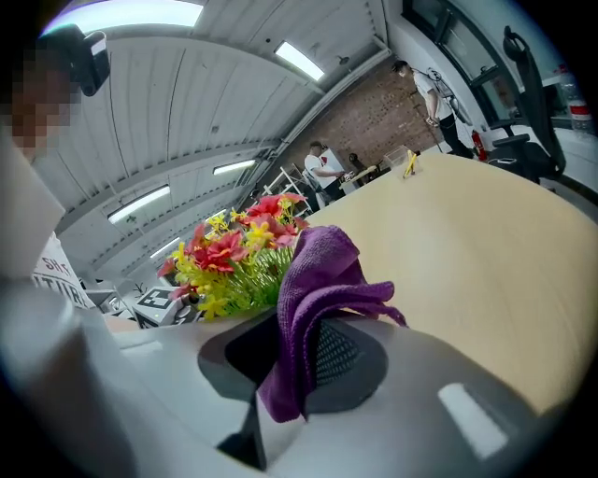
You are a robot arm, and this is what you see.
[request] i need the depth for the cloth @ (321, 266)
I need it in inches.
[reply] 3.5
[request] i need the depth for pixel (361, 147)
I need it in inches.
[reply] 116.7
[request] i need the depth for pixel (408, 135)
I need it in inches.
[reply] 87.8
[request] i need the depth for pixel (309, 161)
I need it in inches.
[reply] 83.6
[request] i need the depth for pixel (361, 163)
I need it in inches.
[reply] 105.2
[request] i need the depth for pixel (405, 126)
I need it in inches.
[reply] 85.2
